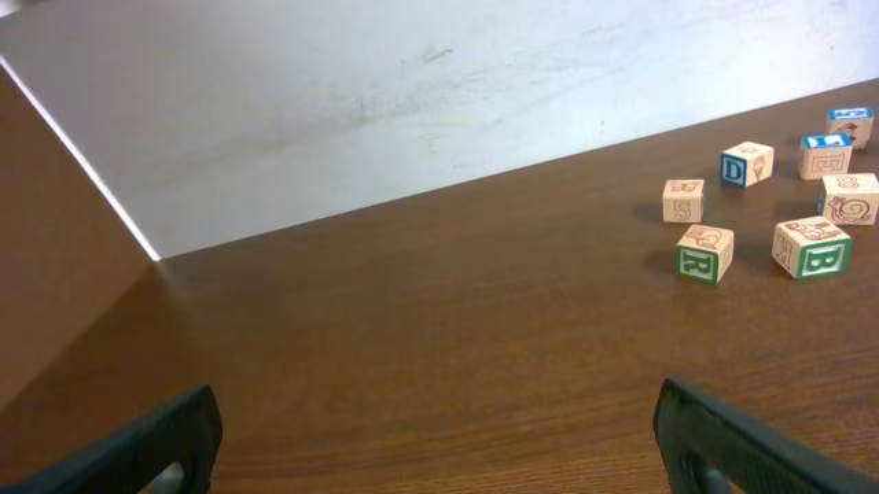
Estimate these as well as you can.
gripper advance to level with the block at (x=811, y=242) (mm): 198
L/R of the block at (x=811, y=242) w.r.t. gripper: right
